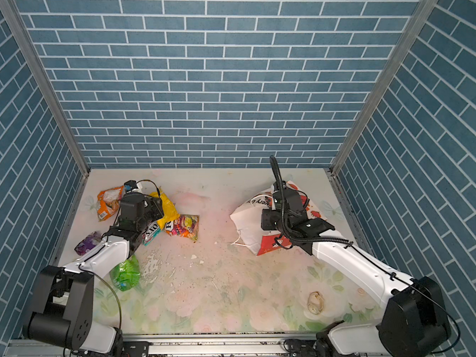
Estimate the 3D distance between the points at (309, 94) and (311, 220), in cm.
59.0
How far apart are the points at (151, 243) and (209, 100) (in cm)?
58.9
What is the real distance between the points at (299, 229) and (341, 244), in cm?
9.5
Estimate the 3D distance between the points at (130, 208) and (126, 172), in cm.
62.1
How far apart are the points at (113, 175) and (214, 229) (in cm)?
55.9
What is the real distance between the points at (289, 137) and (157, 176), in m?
0.62
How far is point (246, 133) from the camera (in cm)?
113.0
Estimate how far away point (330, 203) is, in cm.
113.3
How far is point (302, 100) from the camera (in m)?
1.01
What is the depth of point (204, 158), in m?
1.24
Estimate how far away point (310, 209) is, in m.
0.96
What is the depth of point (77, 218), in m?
1.09
